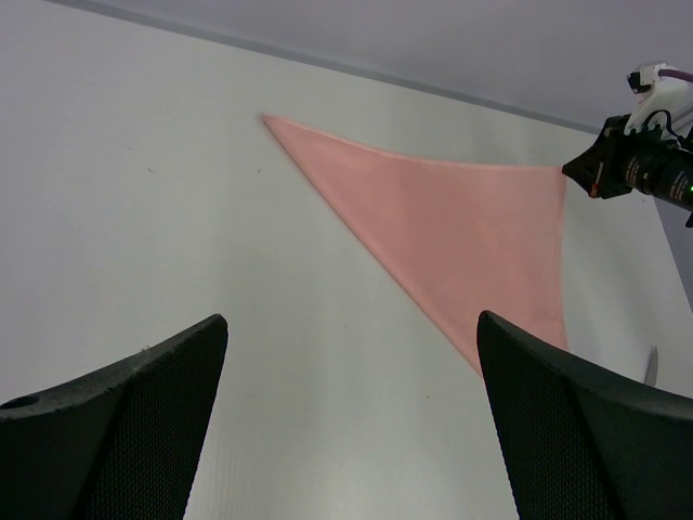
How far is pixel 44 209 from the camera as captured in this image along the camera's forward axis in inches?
18.07

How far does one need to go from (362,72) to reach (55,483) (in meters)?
0.722

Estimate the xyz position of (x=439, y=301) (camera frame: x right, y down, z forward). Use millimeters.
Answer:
(118, 54, 582)

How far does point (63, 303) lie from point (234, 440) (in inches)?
8.88

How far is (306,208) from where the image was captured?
566mm

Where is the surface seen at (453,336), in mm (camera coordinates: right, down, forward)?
(135, 100, 571)

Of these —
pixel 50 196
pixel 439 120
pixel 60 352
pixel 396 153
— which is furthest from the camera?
pixel 439 120

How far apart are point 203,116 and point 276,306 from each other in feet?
0.908

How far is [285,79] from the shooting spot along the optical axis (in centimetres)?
63.4

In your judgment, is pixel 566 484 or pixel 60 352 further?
pixel 60 352

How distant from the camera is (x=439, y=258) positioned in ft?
1.993

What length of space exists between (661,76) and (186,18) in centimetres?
61.5

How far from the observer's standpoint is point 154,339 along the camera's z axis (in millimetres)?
448

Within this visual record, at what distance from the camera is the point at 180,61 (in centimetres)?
58.5

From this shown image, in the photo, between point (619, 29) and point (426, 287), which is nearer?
point (426, 287)

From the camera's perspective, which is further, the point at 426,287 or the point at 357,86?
the point at 357,86

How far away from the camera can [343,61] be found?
686 mm

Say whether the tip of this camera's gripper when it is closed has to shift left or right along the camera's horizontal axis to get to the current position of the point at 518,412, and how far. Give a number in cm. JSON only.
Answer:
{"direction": "right", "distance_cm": 4.5}

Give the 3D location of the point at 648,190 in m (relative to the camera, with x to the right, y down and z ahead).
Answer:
(0.344, -0.084, 0.489)

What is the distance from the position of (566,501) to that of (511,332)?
0.046 m

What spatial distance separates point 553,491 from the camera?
0.090 metres

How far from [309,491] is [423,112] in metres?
0.580

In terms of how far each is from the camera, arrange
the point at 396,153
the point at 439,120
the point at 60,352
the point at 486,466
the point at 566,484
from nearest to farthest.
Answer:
the point at 566,484 < the point at 60,352 < the point at 486,466 < the point at 396,153 < the point at 439,120

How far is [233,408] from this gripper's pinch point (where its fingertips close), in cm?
35.3

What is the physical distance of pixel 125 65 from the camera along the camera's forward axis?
0.555m

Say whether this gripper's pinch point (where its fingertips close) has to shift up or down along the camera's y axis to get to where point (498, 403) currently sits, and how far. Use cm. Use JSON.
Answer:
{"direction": "down", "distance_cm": 2.3}

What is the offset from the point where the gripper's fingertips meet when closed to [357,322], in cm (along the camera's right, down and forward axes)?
(0.8, 5.6, 38.3)
